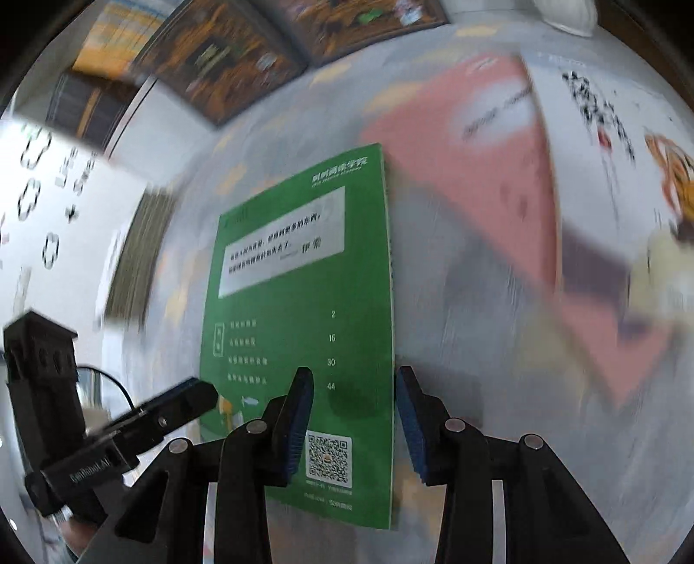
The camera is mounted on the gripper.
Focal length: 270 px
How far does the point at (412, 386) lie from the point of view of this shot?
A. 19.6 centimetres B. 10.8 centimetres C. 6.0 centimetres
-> B
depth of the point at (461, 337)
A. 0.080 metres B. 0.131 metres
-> B
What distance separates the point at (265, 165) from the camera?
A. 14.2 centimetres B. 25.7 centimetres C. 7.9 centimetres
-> B
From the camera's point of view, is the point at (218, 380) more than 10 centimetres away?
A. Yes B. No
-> A
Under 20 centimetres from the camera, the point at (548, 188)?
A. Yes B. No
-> A
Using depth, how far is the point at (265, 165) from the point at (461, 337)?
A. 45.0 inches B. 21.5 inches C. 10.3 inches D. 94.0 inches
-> C
